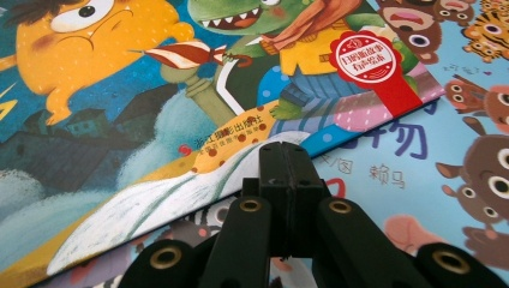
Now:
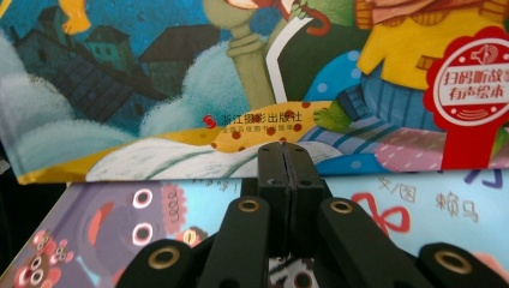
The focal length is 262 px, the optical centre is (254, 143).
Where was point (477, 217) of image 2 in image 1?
[403, 184]
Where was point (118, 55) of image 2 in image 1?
moved
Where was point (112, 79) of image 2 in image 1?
moved
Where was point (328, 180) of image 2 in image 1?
hidden
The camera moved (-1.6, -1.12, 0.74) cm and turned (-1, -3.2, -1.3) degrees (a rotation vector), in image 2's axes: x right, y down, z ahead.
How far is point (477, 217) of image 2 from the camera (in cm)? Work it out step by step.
Same point in image 1: (403, 184)
Lens distortion: small
Without the rotation = (403, 184) rotated by (1, 3.2, 1.3) degrees = (422, 184)
Disparity in x = 422 − 477 = -55 px
Pixels from centre = 422 − 254 = 168 px
Depth = (focal length × move right − pixels from centre × move ahead) / disparity = (262 × (-1.6) − 168 × 0.74) / (-55) = (-419.2 − 124.32) / (-55) = -543.52 / (-55) = 9.9 cm
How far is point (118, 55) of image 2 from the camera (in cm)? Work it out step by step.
Same point in image 1: it moved, so can't triangulate
Depth by eye ≈ 10.6 cm
